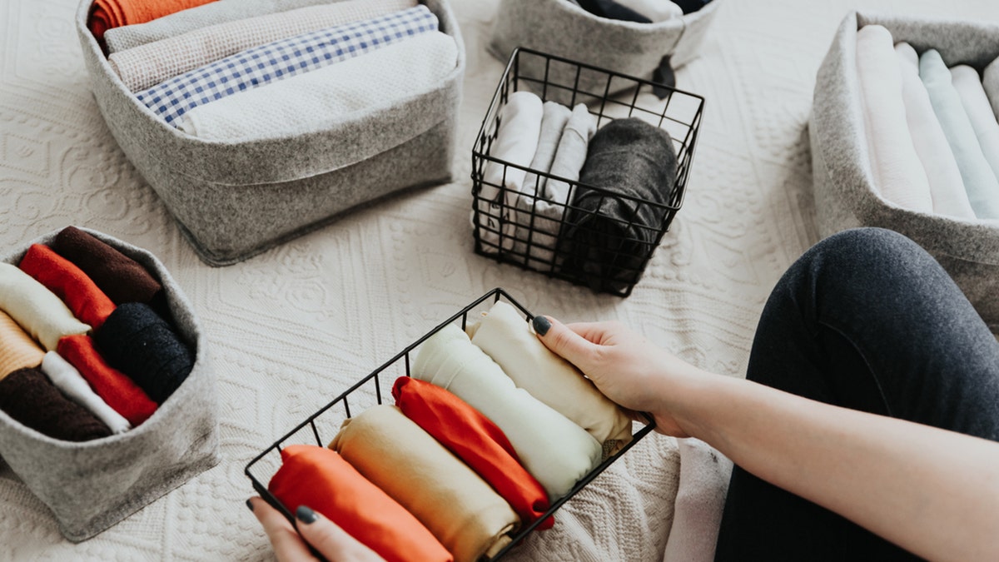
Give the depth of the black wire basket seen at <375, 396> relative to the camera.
0.906 metres from the camera.

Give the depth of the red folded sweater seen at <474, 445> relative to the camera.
0.740 metres from the camera.

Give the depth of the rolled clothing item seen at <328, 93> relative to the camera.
0.920 metres from the camera.

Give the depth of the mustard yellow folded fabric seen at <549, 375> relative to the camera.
0.774 metres from the camera.

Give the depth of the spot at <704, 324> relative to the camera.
1.000 metres from the camera.

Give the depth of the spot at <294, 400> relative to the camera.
0.899 metres from the camera.

